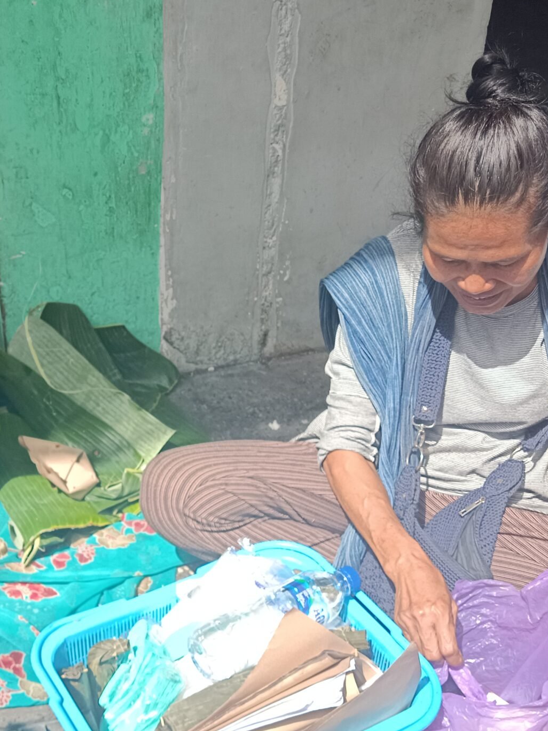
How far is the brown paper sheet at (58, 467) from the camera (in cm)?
254.7
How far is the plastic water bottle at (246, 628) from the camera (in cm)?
183.4
